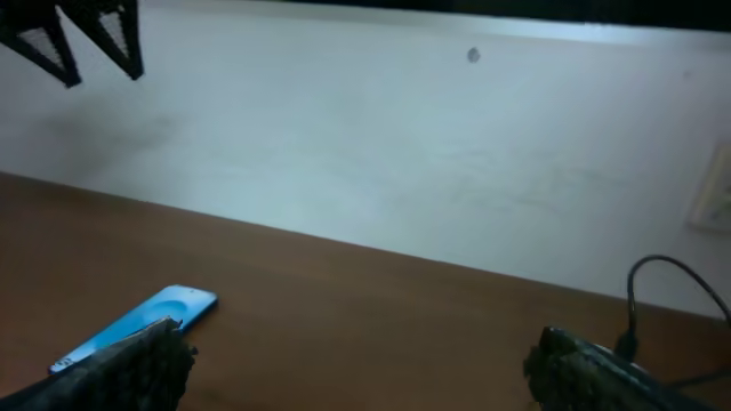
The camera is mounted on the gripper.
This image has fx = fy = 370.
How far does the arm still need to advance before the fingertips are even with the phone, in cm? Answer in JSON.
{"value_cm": 27.7}

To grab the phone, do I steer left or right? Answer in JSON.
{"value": "left"}

